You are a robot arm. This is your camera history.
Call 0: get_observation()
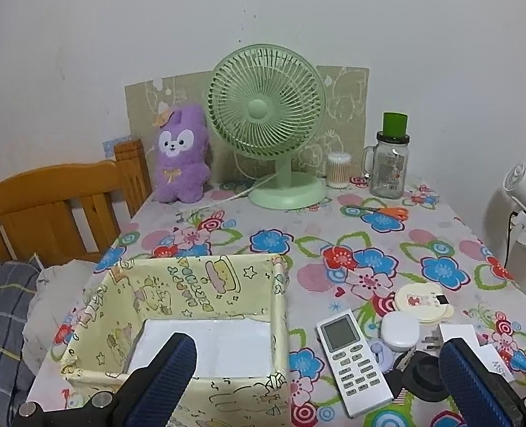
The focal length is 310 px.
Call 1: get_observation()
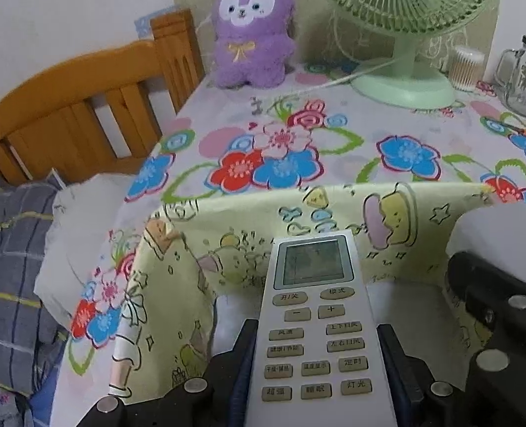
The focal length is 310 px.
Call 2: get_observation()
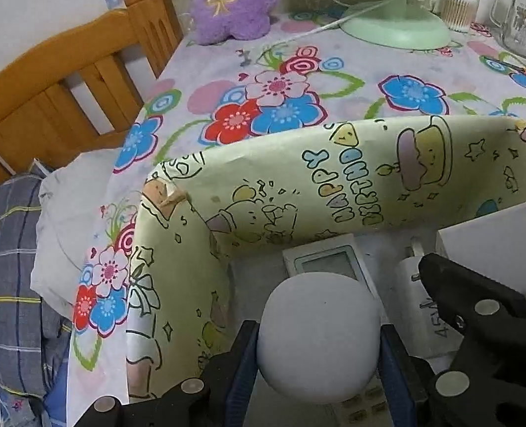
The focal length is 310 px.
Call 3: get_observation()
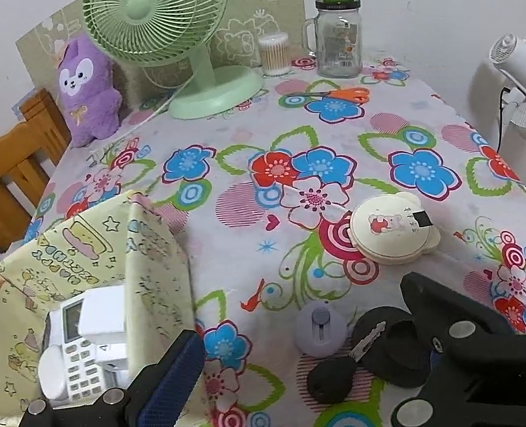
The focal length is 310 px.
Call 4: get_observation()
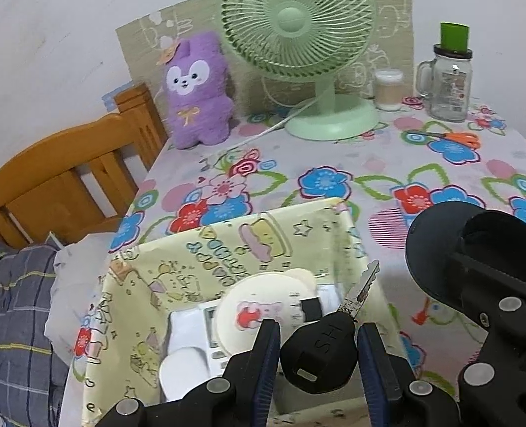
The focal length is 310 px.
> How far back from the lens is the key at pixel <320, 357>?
10.8 cm
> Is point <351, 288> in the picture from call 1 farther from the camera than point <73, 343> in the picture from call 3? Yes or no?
no
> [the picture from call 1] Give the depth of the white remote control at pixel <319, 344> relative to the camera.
9.3 cm
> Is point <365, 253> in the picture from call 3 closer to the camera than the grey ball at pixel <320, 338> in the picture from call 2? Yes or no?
no
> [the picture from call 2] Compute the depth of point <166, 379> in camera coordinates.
9.3 cm
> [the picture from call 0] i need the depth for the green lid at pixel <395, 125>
56.2 cm
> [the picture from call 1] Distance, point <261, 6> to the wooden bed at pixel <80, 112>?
48.9 cm
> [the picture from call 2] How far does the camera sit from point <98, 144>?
67.4 cm
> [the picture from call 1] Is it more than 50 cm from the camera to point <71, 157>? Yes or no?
yes
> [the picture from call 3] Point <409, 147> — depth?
32.5 cm
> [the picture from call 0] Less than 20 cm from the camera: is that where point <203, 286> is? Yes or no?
no
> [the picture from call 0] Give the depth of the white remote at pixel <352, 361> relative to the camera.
25.9 cm
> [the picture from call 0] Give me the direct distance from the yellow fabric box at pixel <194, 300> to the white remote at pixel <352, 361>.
18.9 cm
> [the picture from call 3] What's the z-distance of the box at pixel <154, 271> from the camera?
18.7 cm
